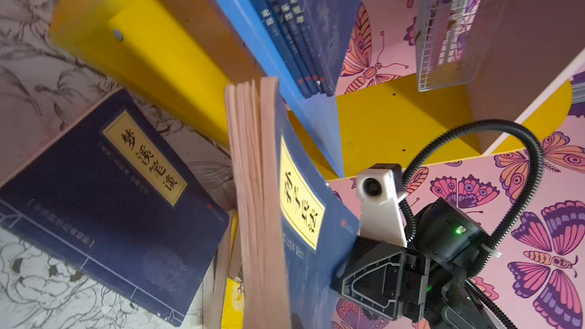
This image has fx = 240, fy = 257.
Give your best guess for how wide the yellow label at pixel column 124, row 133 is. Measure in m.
0.028 m

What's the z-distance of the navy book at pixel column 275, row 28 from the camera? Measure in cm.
20.6 cm

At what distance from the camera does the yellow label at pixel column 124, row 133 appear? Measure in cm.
21.8 cm

